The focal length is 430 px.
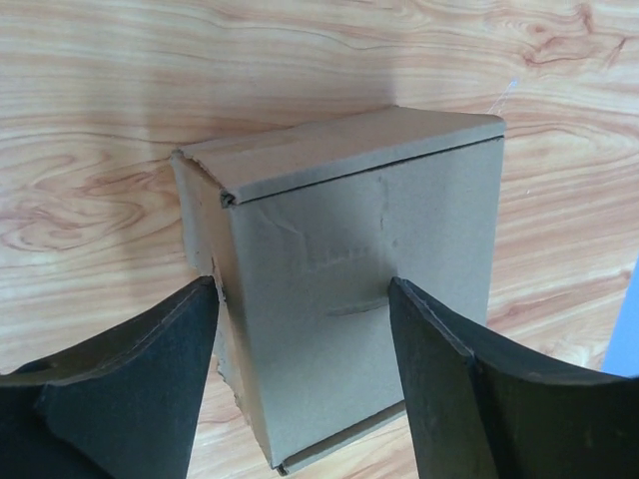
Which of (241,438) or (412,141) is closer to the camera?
(412,141)

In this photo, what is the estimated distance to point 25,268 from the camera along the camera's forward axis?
14.5 cm

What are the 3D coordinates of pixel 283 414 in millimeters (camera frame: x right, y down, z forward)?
(-12, 58, 142)

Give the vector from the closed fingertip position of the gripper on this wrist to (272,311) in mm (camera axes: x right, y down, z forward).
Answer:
(-3, 4, -21)

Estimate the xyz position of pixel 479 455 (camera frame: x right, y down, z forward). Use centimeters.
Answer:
(2.7, 3.6, 7.3)

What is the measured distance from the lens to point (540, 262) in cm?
29.7

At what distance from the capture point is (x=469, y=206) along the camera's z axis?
154 millimetres

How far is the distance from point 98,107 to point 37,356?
9.6cm

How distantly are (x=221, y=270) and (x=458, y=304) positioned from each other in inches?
3.66

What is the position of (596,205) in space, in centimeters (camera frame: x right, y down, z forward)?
(19.4, -2.4, 30.4)

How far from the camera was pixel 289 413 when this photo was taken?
0.143 metres

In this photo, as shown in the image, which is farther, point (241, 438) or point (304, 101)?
point (241, 438)

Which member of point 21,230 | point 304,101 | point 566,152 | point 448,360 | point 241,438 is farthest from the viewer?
point 566,152

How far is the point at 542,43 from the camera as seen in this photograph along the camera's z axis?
22.6 cm

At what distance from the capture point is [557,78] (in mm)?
241

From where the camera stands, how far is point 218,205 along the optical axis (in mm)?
116

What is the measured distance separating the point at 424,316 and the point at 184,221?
101 millimetres

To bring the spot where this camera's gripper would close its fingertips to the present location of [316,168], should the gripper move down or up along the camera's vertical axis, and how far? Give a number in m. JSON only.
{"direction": "up", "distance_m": 0.037}

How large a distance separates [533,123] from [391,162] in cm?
15.5

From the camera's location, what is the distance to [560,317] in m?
0.338

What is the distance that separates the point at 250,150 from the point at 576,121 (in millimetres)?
217

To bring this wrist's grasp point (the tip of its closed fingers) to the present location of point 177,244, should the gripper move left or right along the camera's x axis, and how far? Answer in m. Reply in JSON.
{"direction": "left", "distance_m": 0.046}

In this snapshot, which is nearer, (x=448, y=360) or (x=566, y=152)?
(x=448, y=360)

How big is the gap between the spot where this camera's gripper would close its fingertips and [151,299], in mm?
62

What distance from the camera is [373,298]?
0.146 meters

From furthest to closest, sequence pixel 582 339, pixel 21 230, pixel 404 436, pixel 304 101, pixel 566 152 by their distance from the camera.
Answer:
pixel 582 339 → pixel 404 436 → pixel 566 152 → pixel 304 101 → pixel 21 230

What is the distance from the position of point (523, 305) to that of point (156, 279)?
0.825 feet
